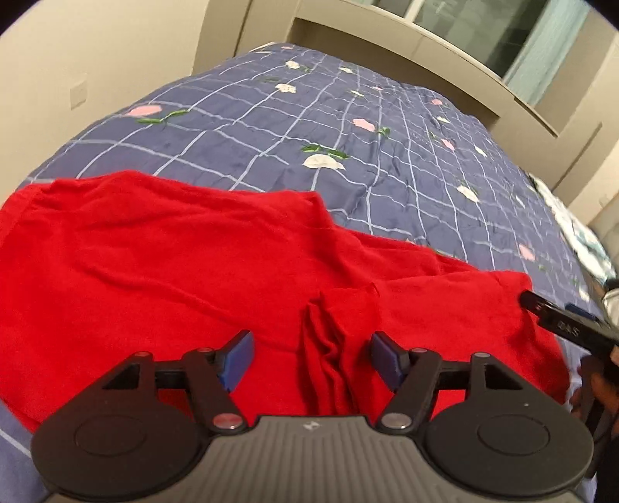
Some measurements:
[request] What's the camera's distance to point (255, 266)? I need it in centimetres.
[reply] about 17.9 cm
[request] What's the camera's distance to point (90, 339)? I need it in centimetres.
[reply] about 11.2 cm
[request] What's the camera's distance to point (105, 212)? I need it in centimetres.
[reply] about 14.8 cm
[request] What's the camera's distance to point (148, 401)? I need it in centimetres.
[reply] about 6.1 cm
